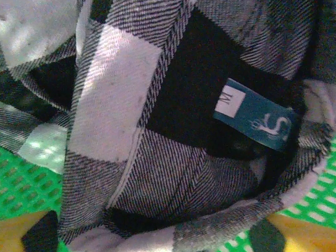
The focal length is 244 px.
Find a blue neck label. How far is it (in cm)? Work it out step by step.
Position in the image: (256, 114)
Endpoints: (219, 97), (289, 133)
Apparent span = √((289 - 219)² + (133 - 97)²) = 79 px
Physical span ≈ 2.9 cm
Distance = focal length × physical span / apparent span = 244 × 2.9 / 79 = 9.0 cm
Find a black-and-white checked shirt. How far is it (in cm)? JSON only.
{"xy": [139, 108], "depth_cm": 7.3}
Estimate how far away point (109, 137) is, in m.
0.073
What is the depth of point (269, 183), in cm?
9.2
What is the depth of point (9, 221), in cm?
8.0
